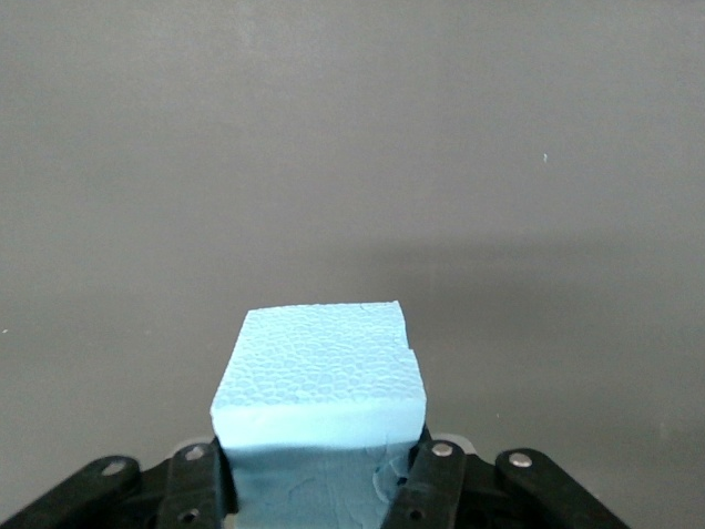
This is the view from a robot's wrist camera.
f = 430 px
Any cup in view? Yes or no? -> No
Am I right that pixel (350, 159) is closer to the camera than the blue block, or not? Yes or no? -> No
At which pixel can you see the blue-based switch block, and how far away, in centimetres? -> Not in this picture
